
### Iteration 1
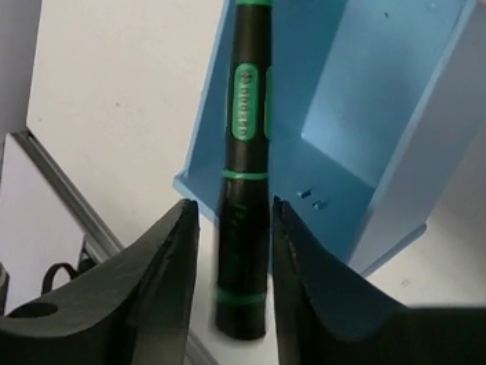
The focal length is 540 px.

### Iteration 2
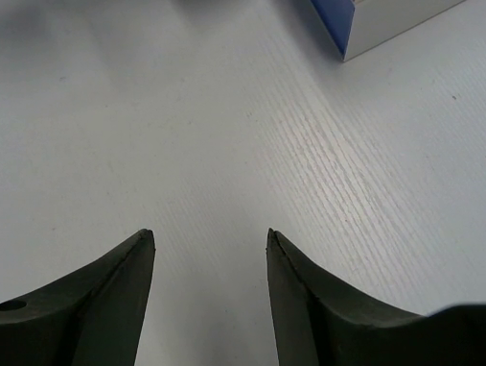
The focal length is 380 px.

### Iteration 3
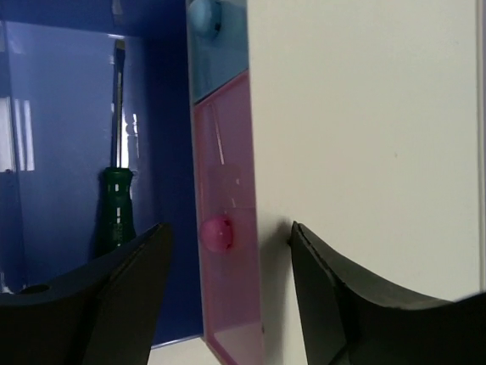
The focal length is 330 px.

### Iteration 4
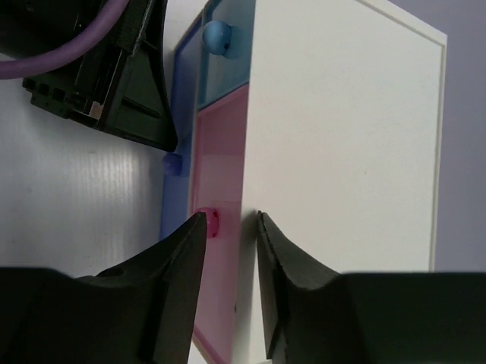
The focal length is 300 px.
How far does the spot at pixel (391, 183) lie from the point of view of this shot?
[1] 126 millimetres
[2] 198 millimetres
2

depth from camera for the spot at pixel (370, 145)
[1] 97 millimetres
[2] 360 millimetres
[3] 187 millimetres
3

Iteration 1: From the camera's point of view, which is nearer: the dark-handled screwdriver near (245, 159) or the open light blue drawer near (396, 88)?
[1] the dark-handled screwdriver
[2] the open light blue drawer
1

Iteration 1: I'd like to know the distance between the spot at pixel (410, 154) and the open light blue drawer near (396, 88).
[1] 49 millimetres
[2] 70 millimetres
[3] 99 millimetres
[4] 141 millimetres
2

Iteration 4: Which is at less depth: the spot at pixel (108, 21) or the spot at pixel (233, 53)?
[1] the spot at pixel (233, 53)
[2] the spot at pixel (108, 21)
2

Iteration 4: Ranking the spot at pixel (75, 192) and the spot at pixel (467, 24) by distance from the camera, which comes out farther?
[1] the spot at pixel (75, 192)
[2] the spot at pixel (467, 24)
2

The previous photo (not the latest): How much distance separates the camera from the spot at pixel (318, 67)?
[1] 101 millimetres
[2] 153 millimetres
2

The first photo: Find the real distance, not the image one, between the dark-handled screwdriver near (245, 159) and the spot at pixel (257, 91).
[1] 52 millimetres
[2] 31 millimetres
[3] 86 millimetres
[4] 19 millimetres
4

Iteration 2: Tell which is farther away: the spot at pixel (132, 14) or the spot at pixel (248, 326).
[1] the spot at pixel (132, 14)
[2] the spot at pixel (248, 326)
1

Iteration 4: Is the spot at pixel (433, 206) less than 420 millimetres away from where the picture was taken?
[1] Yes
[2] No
1

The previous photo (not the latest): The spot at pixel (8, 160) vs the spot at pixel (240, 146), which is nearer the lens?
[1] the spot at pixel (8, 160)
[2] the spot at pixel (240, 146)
2

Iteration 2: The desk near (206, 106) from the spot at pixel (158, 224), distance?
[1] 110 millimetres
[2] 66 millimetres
1

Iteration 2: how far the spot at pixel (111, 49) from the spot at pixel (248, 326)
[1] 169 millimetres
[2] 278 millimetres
2

